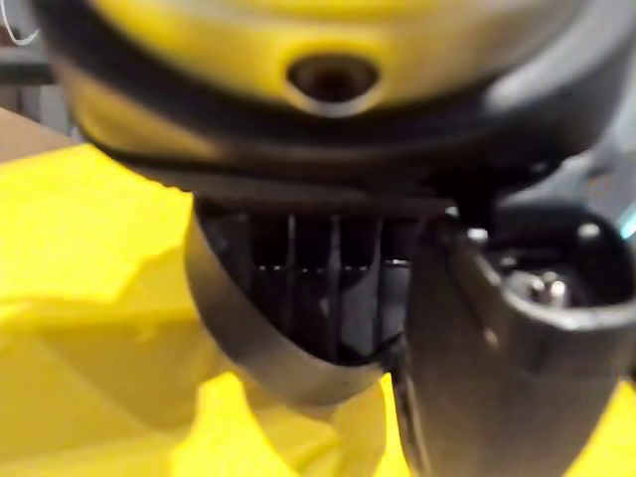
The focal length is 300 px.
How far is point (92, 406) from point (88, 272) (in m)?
0.064

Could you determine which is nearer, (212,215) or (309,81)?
(309,81)

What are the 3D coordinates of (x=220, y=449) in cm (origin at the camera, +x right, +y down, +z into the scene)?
(-4.2, 7.3, 11.3)

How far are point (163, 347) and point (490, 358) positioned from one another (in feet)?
0.428

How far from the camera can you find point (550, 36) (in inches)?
1.62

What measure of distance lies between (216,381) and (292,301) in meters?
0.073

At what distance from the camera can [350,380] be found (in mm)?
92

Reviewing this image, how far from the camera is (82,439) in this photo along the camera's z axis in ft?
0.327

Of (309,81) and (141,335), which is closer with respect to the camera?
(309,81)

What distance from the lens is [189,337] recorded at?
0.137m

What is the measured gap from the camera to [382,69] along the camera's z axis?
0.138 feet

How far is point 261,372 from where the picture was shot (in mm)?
94

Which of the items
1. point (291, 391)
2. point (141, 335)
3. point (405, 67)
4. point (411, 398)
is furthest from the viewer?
point (141, 335)

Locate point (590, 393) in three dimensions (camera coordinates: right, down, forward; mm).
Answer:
(39, 20, 45)

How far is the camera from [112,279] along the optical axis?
143 millimetres

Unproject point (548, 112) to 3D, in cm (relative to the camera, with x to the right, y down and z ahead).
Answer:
(3.2, -2.1, 4.5)

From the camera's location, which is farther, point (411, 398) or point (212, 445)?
point (212, 445)

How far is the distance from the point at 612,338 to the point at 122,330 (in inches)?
6.16

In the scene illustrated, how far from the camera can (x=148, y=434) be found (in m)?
0.108

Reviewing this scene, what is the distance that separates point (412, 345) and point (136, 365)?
115 millimetres

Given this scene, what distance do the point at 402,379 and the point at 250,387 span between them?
87 millimetres

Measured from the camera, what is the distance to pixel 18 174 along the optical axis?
0.166m

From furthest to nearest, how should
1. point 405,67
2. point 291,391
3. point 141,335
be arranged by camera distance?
point 141,335
point 291,391
point 405,67
